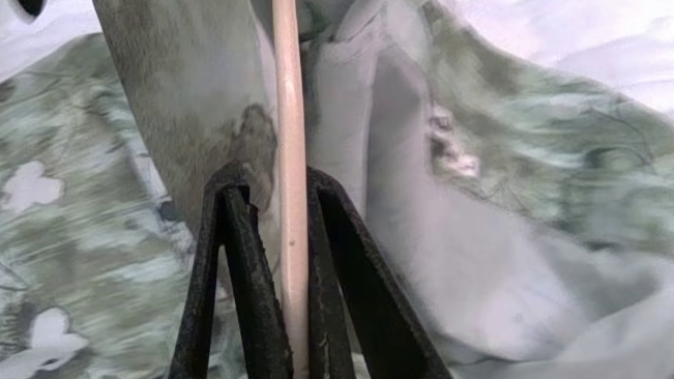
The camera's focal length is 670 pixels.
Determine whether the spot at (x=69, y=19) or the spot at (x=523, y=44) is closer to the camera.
The spot at (x=523, y=44).
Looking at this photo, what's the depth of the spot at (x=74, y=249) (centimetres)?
Approximately 35.8 cm.
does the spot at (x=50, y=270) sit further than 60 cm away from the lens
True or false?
False.
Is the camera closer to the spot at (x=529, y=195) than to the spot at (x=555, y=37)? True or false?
True.
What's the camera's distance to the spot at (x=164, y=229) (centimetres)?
Approximately 35.9 cm.
